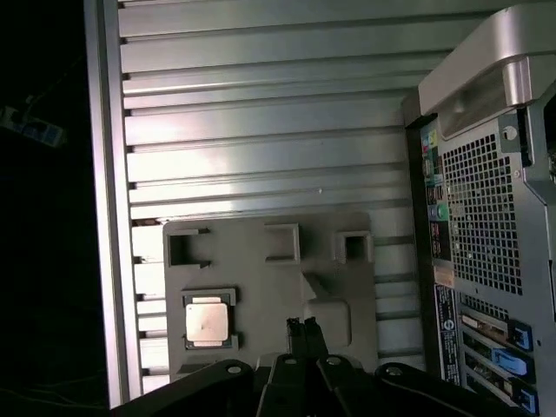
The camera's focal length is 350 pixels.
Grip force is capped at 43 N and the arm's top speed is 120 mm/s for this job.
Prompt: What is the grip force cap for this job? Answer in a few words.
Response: 43 N

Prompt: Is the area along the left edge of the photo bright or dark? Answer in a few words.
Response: Very dark

Prompt: Compute the depth of the surface at (226, 134) in camera coordinates. Use a full sentence.
Response: Measured from the camera, the surface at (226, 134) is 368 mm away.

Prompt: For the log: distance between the surface at (499, 124) and the cpu seen at (207, 321)? Use a full sentence.
Response: The surface at (499, 124) and the cpu seen at (207, 321) sit about 295 mm from each other.

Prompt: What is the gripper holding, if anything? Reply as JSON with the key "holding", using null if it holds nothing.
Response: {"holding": null}

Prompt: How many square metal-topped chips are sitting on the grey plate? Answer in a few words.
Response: Just one

